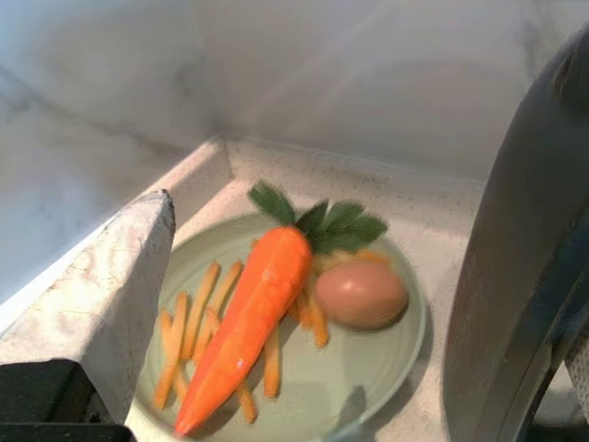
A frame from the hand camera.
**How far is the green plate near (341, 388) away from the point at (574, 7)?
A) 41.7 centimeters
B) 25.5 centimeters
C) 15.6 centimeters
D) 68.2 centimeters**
B) 25.5 centimeters

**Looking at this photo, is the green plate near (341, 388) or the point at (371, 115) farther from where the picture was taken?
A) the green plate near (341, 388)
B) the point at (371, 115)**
B) the point at (371, 115)

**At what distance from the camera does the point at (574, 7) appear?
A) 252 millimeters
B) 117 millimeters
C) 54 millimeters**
A) 252 millimeters

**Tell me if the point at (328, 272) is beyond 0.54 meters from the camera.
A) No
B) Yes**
A) No

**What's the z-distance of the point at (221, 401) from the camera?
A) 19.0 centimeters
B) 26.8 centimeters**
B) 26.8 centimeters

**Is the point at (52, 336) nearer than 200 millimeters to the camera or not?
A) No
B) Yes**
B) Yes

